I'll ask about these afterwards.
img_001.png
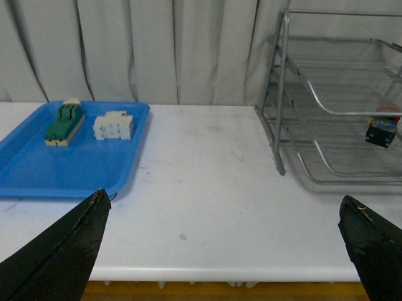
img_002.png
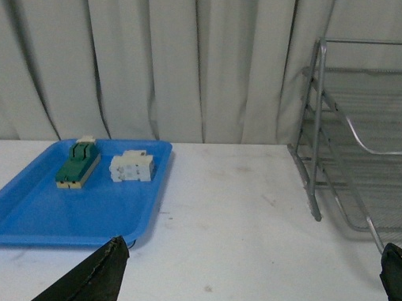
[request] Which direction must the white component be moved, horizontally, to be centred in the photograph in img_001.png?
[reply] Right
